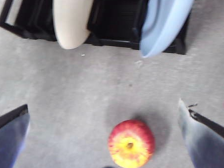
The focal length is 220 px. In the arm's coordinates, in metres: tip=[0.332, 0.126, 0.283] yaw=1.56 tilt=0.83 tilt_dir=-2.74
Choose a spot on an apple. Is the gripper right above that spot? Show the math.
Apple: at (131, 143)
Going straight down, the gripper lands at: (169, 140)
Gap right in the picture ~ -0.047 m
Gap up in the picture ~ -0.009 m
Picture right, in the arm's axes = (cos(yaw), sin(yaw)) = (cos(1.56), sin(1.56)) = (0.011, 1.000)
Picture up, in the arm's axes = (-sin(yaw), cos(yaw)) = (-1.000, 0.011)
Move = gap right * picture right + gap up * picture up = -0.047 * (0.011, 1.000) + (-0.009) * (-1.000, 0.011) = (0.008, -0.047) m
Target = tip + move = (0.332, 0.126) + (0.008, -0.047) = (0.340, 0.079) m
Distance to move = sqrt(0.008**2 + (-0.047)**2) = 0.048 m
Lined up (within 0.02 m)? 0.048 >= 0.02, so no
